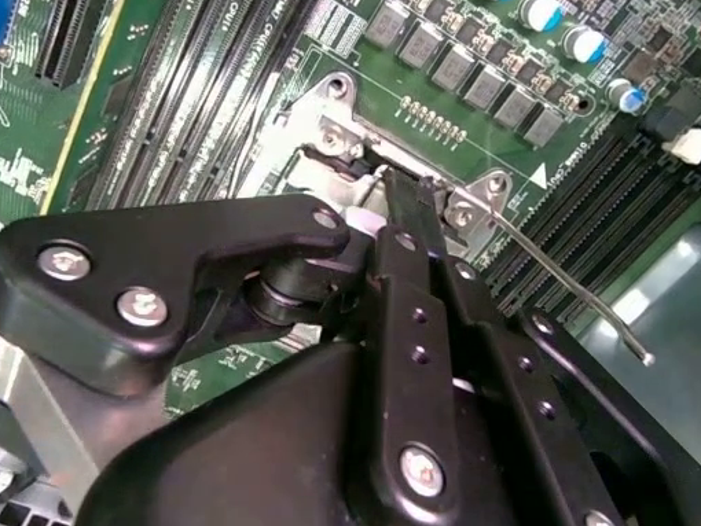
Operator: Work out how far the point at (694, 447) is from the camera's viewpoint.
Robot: Roughly 14.4 cm.
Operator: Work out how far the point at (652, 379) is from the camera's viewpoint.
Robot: Roughly 16.6 cm.
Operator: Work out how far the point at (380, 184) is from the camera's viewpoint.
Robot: Roughly 15.3 cm.
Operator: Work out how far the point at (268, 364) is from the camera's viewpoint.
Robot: Roughly 20.2 cm.
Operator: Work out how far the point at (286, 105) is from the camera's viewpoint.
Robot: Roughly 15.1 cm.
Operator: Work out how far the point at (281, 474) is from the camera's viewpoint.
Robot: Roughly 6.2 cm.
